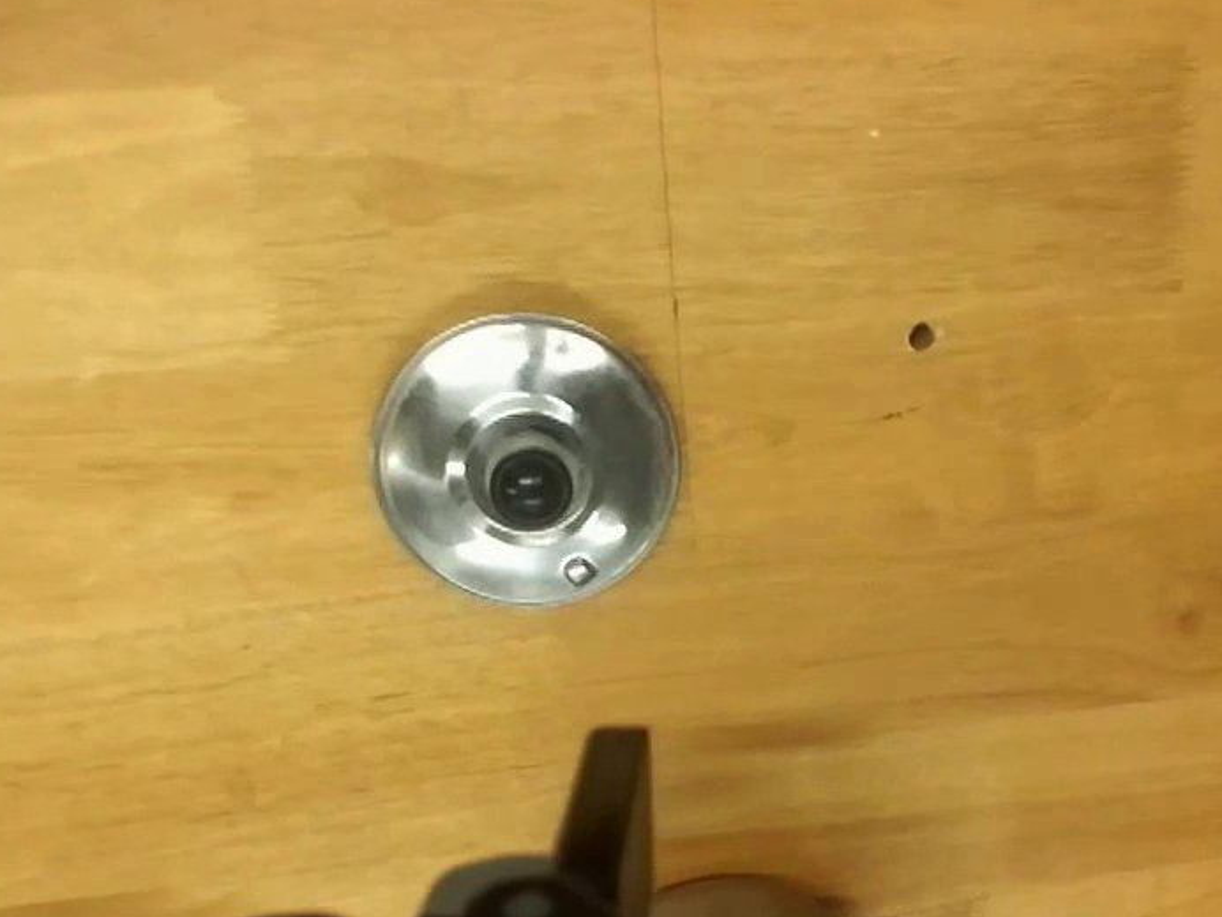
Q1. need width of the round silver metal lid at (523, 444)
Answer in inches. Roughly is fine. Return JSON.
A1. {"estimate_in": 4}

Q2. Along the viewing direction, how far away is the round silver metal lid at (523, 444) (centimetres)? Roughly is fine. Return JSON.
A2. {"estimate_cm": 38}

